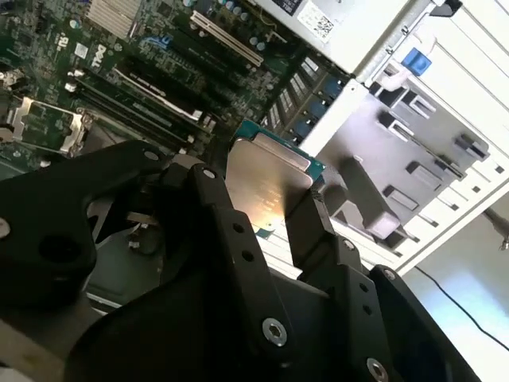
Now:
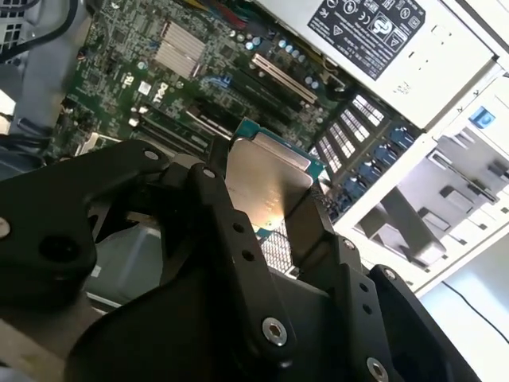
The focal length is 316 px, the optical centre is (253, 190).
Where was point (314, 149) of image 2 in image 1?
[265, 118]
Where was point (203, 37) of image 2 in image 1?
out of view
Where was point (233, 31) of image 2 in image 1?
out of view
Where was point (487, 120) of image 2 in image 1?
[423, 65]
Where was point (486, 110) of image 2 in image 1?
[420, 52]
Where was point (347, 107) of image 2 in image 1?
[296, 72]
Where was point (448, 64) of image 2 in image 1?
out of view
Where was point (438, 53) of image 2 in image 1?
out of view
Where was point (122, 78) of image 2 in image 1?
[56, 39]
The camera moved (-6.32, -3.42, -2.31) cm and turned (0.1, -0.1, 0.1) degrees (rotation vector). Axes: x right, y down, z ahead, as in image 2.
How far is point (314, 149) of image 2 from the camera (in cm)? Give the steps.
Match in image 1: (265, 118)
Lens distortion: small
Without the rotation = (265, 118) rotated by (-0.1, 0.1, -0.1) degrees = (265, 119)
Parallax in x = 265 - 314 = -49 px
Pixels from centre = 265 - 253 = 12 px
Depth = (focal length * move right - pixels from centre * move ahead) / parallax = (316 * (-6.32) - 12 * (-2.31)) / (-49) = (-1997.12 - (-27.72)) / (-49) = -1969.4 / (-49) = 40.2 cm
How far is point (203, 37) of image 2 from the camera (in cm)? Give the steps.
Match in image 1: out of view, so can't triangulate
Depth: about 34.4 cm
